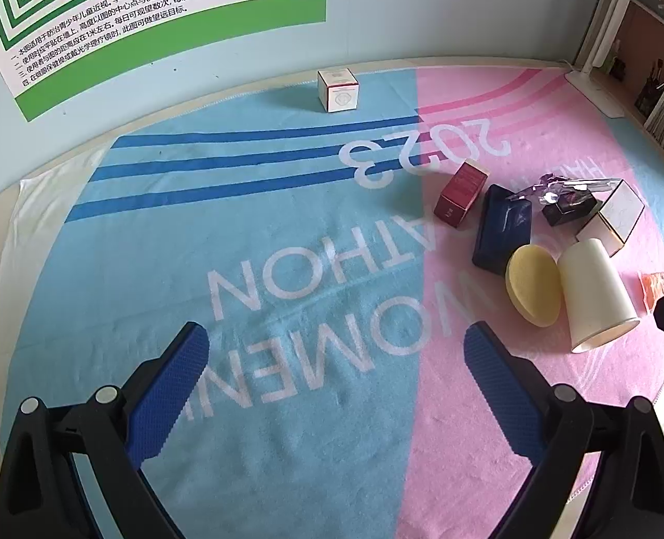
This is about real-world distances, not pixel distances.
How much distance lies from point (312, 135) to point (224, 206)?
0.149 metres

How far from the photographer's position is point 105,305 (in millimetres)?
290

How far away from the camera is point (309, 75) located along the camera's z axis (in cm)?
45.7

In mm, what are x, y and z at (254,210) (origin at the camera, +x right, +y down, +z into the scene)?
(-84, -64, 340)

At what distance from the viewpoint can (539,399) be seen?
65mm

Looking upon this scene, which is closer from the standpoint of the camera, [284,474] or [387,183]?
[284,474]

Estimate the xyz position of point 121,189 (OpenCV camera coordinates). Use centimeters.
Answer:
(-29.0, -10.4, 36.2)

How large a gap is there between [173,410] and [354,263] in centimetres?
24.2

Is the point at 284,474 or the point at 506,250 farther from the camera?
the point at 506,250

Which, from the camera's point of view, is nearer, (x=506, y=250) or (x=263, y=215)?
(x=506, y=250)

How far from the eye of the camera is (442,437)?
23.9 cm

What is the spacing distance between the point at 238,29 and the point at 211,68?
79 mm

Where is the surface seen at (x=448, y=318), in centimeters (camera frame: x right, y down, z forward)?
(10.8, 4.7, 28.3)

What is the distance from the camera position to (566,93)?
456 mm

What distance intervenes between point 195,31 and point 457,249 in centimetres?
47.0

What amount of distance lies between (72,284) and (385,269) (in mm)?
370

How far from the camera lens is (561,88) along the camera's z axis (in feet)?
1.514

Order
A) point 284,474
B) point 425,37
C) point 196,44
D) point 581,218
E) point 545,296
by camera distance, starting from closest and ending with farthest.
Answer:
point 284,474
point 545,296
point 581,218
point 196,44
point 425,37

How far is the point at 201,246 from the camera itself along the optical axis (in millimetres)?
321

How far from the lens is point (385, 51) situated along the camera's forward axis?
47.1 cm

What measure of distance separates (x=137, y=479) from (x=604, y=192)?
0.536m

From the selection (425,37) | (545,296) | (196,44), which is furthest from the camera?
(425,37)

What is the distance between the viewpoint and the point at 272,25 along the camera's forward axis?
0.380 m
